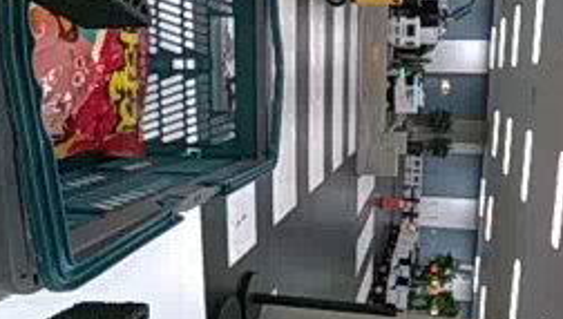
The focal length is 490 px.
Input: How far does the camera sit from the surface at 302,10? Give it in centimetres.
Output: about 375.7 cm
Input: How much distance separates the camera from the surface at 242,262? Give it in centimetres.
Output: about 285.9 cm
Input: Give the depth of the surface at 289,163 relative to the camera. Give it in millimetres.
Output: about 3603 mm
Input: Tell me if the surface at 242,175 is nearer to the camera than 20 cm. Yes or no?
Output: no
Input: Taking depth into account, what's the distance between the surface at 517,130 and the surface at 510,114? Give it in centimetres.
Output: about 98.5 cm
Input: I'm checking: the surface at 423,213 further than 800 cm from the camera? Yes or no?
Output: yes
